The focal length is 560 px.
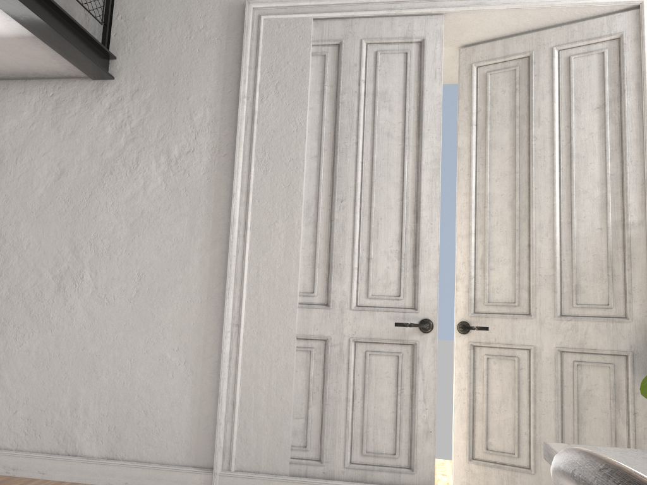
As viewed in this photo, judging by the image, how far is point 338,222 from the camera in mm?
3236

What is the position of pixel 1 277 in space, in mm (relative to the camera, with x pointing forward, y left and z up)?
(3505, 2014, -189)

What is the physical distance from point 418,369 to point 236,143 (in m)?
1.67

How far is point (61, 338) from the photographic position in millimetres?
3385

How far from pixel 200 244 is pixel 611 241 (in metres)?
2.32

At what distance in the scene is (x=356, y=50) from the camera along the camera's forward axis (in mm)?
3364

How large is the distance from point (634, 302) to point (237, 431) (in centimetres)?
225

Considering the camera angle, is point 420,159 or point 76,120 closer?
point 420,159

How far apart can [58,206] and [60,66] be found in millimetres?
857

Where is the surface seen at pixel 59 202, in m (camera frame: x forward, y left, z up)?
(3.51, 1.66, 0.28)

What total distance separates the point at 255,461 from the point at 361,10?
269cm

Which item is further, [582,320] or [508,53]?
[508,53]

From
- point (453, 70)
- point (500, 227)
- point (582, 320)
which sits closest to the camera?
point (582, 320)

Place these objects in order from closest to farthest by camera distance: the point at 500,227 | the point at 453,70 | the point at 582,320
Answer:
the point at 582,320
the point at 500,227
the point at 453,70

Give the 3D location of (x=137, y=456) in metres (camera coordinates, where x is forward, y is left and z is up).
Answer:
(3.21, 1.07, -1.20)

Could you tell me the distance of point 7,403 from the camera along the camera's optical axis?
338 cm

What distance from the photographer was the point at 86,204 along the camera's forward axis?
3480mm

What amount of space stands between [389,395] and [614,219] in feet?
5.14

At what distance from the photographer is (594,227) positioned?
3119 millimetres

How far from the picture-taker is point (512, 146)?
135 inches

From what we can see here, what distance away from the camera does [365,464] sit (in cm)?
305

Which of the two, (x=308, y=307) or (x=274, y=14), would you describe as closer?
(x=308, y=307)

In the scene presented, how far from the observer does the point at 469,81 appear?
3.61 m
